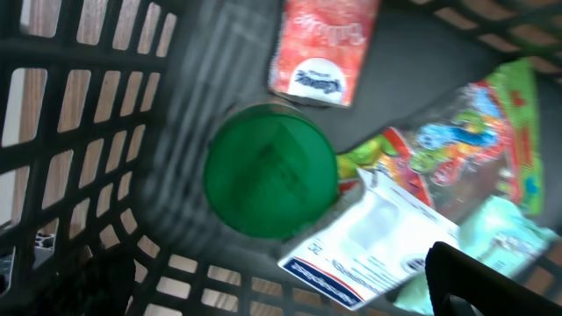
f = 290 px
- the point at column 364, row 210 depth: 18.5 centimeters
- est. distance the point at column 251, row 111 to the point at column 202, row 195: 11.3 centimeters
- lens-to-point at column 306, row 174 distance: 13.6 centimeters
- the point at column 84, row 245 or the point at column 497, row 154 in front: the point at column 84, row 245
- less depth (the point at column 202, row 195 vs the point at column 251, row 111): the point at column 251, row 111
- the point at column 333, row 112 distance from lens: 21.4 centimeters
